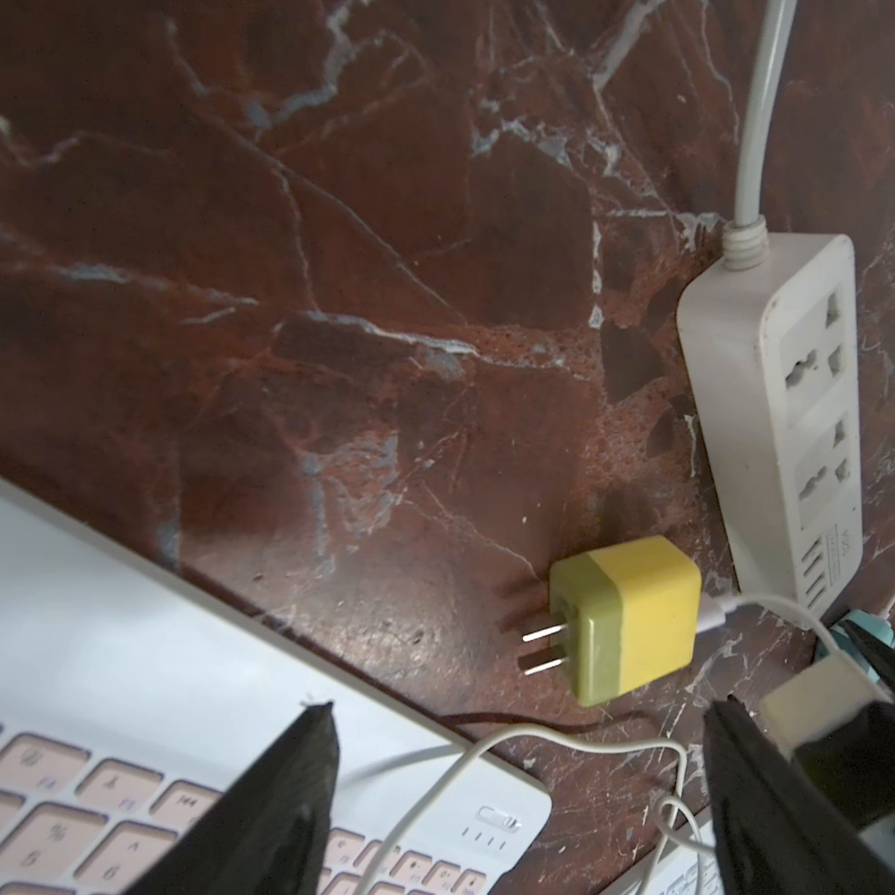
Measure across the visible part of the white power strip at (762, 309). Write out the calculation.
Physical size ≈ 6.1 cm
Edge pixels: (677, 312), (856, 307)
Size in the image = √((856 - 677)² + (312 - 307)²) = 179 px
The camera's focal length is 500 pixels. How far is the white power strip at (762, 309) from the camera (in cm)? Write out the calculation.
Depth = focal length × physical size / size in the image = 500 × 6.1 / 179 = 17.0 cm
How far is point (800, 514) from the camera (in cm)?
19.1
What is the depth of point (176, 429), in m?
0.102
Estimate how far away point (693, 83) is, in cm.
14.5
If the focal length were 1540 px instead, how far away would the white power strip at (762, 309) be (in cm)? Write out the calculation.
Depth = focal length × physical size / size in the image = 1540 × 6.1 / 179 = 52.5 cm
